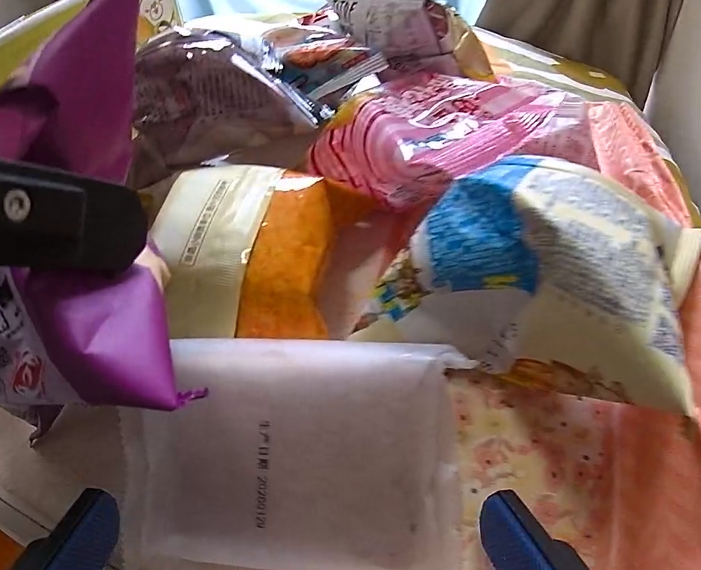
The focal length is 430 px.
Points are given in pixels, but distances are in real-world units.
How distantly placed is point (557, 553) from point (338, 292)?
12.7cm

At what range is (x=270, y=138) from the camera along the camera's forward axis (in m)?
0.218

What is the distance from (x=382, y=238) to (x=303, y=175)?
0.143ft

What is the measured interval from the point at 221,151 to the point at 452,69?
5.73 inches

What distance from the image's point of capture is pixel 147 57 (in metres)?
0.177

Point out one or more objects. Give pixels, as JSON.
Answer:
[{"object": "white translucent packet", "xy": [289, 455]}]

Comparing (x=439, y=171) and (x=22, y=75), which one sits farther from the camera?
(x=439, y=171)

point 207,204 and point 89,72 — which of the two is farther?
point 207,204

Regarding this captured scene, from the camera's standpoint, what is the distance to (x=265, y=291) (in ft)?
0.504

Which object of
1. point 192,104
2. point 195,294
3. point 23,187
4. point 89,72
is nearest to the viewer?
point 23,187

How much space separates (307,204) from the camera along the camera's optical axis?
6.91 inches

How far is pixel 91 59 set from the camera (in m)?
0.071

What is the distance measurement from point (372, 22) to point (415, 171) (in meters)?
0.129

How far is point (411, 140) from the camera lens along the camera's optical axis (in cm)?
17.9

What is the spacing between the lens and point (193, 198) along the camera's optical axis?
0.573ft

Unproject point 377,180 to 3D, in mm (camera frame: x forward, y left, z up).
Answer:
(182, -12, 45)

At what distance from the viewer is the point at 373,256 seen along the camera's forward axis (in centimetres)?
18.5

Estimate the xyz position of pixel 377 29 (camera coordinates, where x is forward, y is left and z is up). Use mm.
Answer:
(227, -21, 156)
